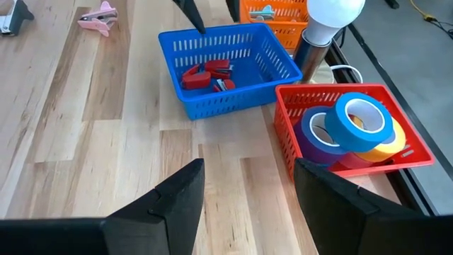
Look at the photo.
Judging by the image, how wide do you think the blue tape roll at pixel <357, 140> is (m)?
0.056 metres
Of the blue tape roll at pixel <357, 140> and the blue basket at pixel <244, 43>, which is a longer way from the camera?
the blue basket
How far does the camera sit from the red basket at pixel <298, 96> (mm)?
279 millimetres
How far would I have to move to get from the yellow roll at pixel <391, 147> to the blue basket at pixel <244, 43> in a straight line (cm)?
23.1 centimetres
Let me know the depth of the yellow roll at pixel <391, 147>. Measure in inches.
9.7 inches
